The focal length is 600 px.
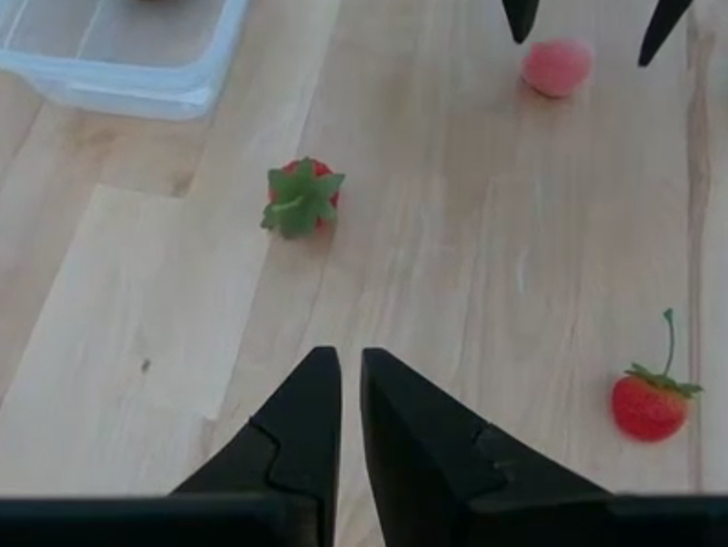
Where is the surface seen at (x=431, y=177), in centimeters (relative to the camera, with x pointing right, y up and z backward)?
(3.2, 4.6, -29.2)

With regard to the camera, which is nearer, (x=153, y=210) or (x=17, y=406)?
(x=17, y=406)

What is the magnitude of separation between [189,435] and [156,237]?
0.094 m

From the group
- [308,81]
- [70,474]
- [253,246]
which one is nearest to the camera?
[70,474]

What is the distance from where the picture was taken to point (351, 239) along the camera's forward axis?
0.909 feet

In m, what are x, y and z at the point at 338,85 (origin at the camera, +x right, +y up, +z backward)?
(-0.014, 0.098, -0.311)

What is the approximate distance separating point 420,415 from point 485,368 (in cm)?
18.5

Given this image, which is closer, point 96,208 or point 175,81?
point 175,81

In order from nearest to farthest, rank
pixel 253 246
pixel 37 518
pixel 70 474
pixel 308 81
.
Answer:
pixel 37 518, pixel 70 474, pixel 253 246, pixel 308 81

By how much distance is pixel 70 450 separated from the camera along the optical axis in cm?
23.2

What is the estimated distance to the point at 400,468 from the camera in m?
0.080

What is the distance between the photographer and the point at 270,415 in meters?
0.076

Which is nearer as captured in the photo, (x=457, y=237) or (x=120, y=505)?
(x=120, y=505)

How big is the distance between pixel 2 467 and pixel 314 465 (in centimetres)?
22.4

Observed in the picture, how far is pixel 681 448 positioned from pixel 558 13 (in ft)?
0.757

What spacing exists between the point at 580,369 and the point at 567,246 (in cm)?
5.7

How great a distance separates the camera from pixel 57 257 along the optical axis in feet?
0.866

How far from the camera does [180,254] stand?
269 millimetres

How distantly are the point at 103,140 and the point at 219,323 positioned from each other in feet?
0.388

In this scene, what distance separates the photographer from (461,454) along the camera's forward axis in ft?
0.223

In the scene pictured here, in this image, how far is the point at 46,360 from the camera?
0.805 ft

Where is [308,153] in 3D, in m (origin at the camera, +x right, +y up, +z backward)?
(-0.028, 0.060, -0.294)

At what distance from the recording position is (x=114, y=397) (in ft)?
0.792
